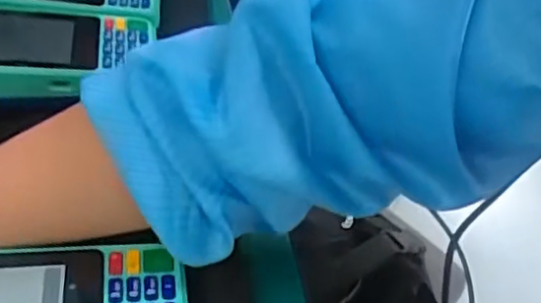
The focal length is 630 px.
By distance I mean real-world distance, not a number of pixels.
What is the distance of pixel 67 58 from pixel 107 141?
18.7 centimetres

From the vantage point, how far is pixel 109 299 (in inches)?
12.52

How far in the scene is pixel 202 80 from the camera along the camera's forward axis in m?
0.277

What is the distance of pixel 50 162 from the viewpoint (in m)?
0.349

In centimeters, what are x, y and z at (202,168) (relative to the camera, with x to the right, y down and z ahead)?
(-2.9, 0.7, 27.9)

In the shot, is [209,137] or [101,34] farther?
[101,34]

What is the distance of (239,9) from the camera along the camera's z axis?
0.910 feet

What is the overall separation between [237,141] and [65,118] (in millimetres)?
117

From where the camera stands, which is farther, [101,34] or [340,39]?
[101,34]

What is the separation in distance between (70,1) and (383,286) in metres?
0.368

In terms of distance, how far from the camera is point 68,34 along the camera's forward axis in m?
0.476

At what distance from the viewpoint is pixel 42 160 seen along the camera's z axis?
34.7 centimetres

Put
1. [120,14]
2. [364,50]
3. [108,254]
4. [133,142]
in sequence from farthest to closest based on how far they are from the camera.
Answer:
[120,14] → [108,254] → [133,142] → [364,50]

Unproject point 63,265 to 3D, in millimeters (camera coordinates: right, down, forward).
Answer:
(-102, 56, 328)

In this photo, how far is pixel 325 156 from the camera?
0.948 feet

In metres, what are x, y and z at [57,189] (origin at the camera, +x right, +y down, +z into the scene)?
(-0.115, 0.020, 0.355)

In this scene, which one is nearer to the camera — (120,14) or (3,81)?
(3,81)

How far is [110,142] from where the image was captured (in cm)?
28.5

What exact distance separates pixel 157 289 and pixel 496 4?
215mm

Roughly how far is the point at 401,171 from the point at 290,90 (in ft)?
0.204

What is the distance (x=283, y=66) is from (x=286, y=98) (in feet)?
0.048

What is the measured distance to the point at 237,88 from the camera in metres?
0.272

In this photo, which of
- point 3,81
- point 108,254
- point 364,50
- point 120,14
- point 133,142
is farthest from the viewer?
point 120,14
